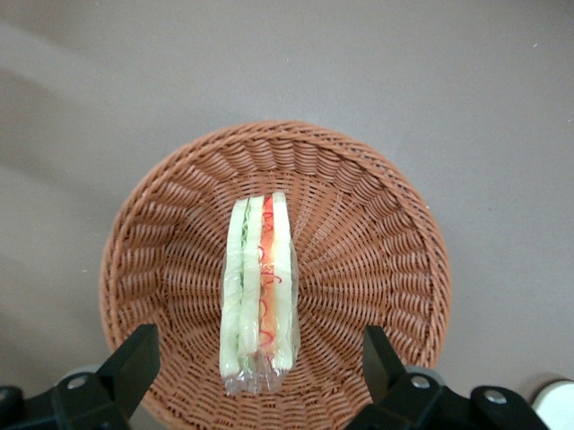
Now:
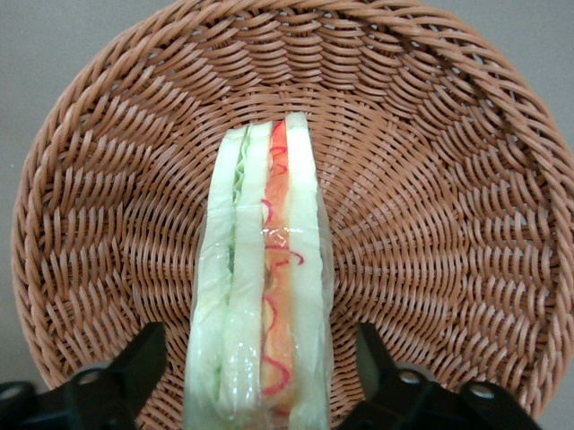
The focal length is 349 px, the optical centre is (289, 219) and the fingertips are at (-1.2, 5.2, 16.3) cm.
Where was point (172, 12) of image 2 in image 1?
[208, 138]
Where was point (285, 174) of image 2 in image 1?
[272, 231]
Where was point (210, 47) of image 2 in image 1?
[228, 155]
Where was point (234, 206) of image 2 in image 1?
[242, 250]
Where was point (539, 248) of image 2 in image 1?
[424, 274]
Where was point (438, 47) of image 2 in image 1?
[358, 161]
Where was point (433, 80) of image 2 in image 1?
[359, 175]
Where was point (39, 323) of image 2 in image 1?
[115, 322]
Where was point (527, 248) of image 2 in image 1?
[419, 274]
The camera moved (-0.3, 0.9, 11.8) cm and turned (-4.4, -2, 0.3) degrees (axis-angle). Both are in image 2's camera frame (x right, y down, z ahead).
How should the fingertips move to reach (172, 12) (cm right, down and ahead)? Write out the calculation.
In image 1: (208, 138)
Lens distortion: small
Without the rotation = (208, 138) rotated by (4.4, 2, -0.3) degrees = (219, 110)
Parallax in y = 110 - 12 = 98 px
Pixels from centre = 110 - 219 = -109 px
Depth = (focal length · move down - pixels from centre · move ahead) / parallax = (349 · 0.9 - (-109) · 11.8) / 98 = (314.1 - (-1286.2)) / 98 = 1600.3 / 98 = 16.3 cm
Right of the camera = (x - centre x) · depth / focal length = (172 - 289) · 16.3 / 349 = -5.5 cm
Down from the camera = (y - centre y) · depth / focal length = (12 - 219) · 16.3 / 349 = -9.7 cm
Offset = (right, down, depth) - fingertips = (-5.5, -9.7, 16.3) - (-1.2, 5.2, 16.3) = (-4.3, -14.9, 0.0) cm
Would closing now pinch that exact spot? no
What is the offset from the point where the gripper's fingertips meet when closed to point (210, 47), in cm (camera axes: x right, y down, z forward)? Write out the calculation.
In image 1: (228, 155)
Lens distortion: small
Without the rotation = (228, 155) rotated by (4.4, 2, -0.3) degrees = (239, 128)
Parallax in y = 128 - 47 = 81 px
Pixels from centre = 128 - 219 = -91 px
Depth = (focal length · move down - pixels from centre · move ahead) / parallax = (349 · 0.9 - (-91) · 11.8) / 81 = (314.1 - (-1073.8)) / 81 = 1387.9 / 81 = 17.1 cm
Right of the camera = (x - centre x) · depth / focal length = (210 - 289) · 17.1 / 349 = -3.9 cm
Down from the camera = (y - centre y) · depth / focal length = (47 - 219) · 17.1 / 349 = -8.4 cm
Offset = (right, down, depth) - fingertips = (-3.9, -8.4, 17.1) - (-1.2, 5.2, 16.3) = (-2.7, -13.6, 0.8) cm
Would closing now pinch that exact spot? no
